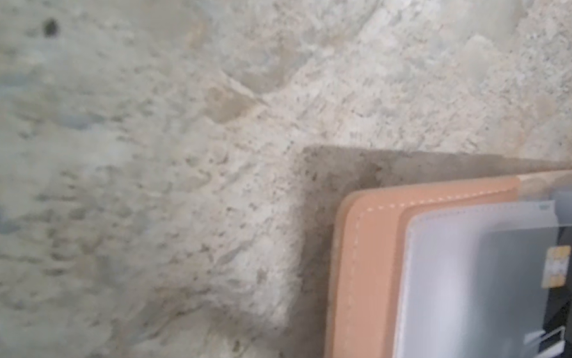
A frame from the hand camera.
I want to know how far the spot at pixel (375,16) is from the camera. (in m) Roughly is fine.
0.09 metres
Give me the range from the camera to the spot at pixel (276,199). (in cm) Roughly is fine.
8 centimetres
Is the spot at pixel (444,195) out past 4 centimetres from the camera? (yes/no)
Yes
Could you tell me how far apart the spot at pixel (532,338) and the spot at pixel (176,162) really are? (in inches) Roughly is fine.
4 inches
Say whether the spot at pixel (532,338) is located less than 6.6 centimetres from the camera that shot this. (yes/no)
No
